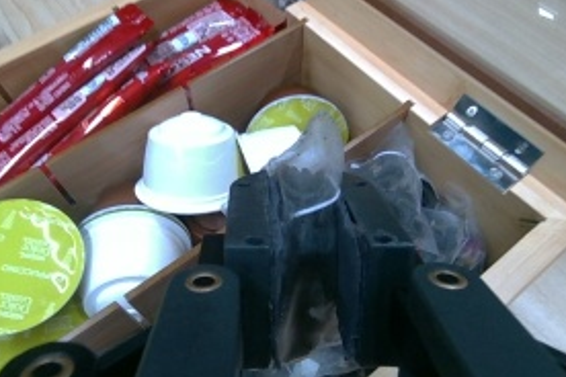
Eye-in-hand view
If someone who confuses left with right were asked to point at the object on the right here, which would they point at, the metal hinge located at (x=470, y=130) or the lid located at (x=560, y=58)? Format: JSON
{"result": "the metal hinge"}
Suppose a lens blur is added that grows stronger with distance from the camera. Which of the metal hinge or the lid would be more blurred? Format: JSON
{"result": "the lid"}
To wedge a folded napkin into the gap between the cup and the metal hinge, which side of the cup should it go against, from the camera's view: left or right? Format: JSON
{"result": "right"}
For a time-of-flight sensor at the lens, would the lid or the cup return its echo later? Answer the cup or the lid. Format: JSON
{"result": "the lid"}
Pushed sideways the short way to the frame's border, which border does the lid hit, right or left? Format: JSON
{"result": "right"}
